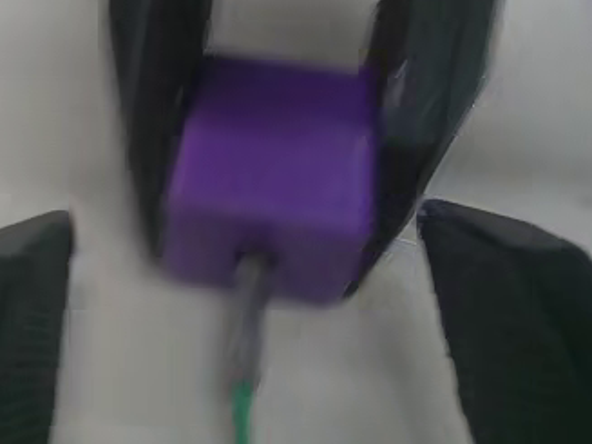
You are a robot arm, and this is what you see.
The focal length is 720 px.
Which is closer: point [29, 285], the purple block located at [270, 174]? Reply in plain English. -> Between point [29, 285] and the purple block located at [270, 174], the one closer to the camera is point [29, 285].
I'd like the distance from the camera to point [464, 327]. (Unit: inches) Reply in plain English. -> Along the camera's viewing axis, point [464, 327] is 3.5 in out.
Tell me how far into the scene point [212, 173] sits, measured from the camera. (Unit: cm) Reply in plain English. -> In camera coordinates, point [212, 173] has a depth of 10.7 cm.
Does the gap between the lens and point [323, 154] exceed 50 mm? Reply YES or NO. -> YES
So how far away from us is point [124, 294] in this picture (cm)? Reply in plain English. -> The z-distance from the camera to point [124, 294] is 11.9 cm.
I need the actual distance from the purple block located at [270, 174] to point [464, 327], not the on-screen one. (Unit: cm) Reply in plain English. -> Measured in 3D, the distance from the purple block located at [270, 174] to point [464, 327] is 3.6 cm.
